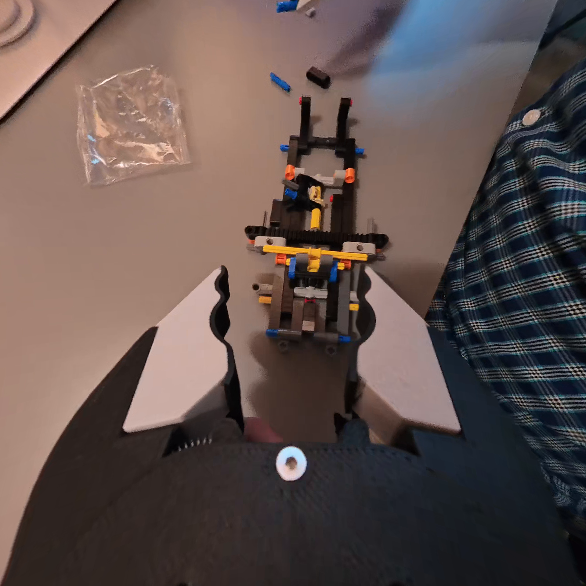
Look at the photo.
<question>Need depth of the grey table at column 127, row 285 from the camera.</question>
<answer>184 millimeters.</answer>
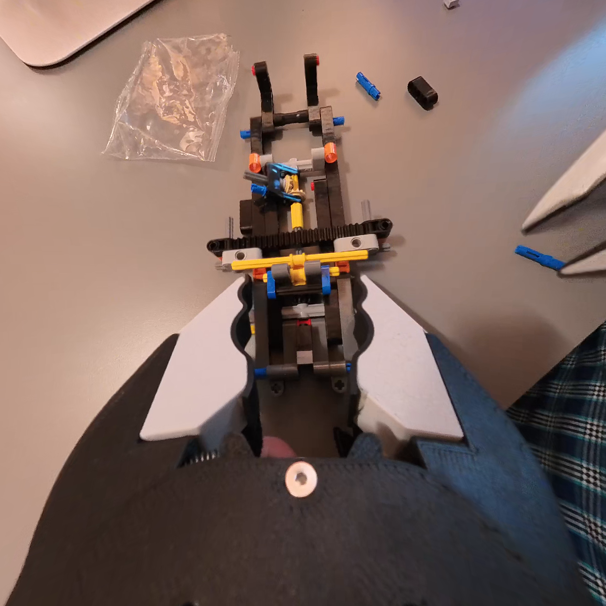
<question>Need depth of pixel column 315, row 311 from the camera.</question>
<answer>139 millimeters.</answer>
